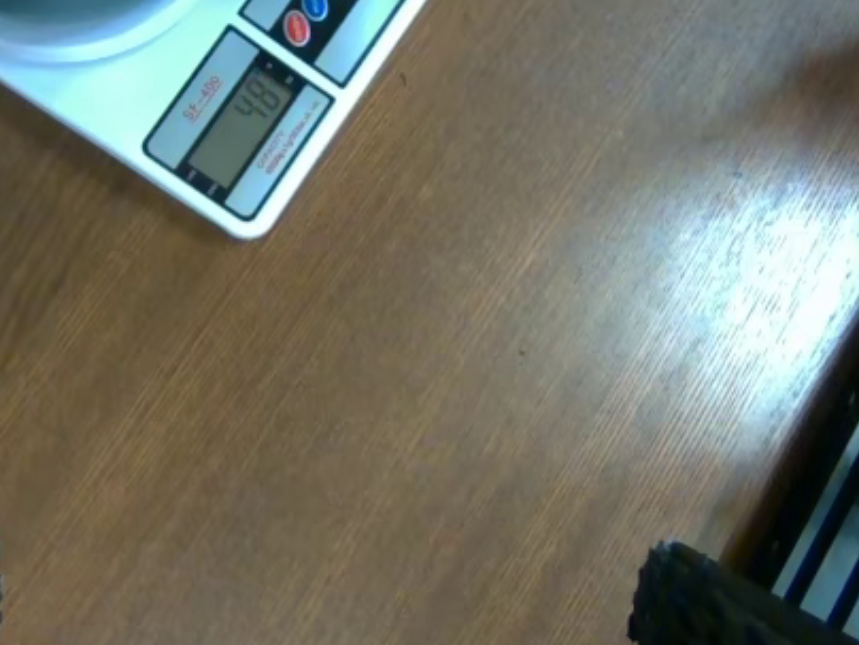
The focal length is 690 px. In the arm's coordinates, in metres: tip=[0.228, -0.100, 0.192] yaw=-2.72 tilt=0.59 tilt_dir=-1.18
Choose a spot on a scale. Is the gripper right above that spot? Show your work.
Scale: pixel (207, 75)
Going straight down, the gripper lands at: (312, 472)
Offset right in the picture: about -0.049 m
Offset up in the picture: about 0.168 m
Picture right, in the arm's axes = (cos(yaw), sin(yaw)) = (cos(-2.72), sin(-2.72)) = (-0.912, -0.409)
Picture up, in the arm's axes = (-sin(yaw), cos(yaw)) = (0.409, -0.912)
Move = offset right * picture right + offset up * picture up = -0.049 * (-0.912, -0.409) + 0.168 * (0.409, -0.912) = (0.113, -0.133) m
New position = tip + move = (0.228, -0.100) + (0.113, -0.133) = (0.341, -0.233) m
Distance to move = sqrt(0.113^2 + (-0.133)^2) = 0.175 m
Lined up (within 0.02 m)? 0.175 >= 0.02, so no
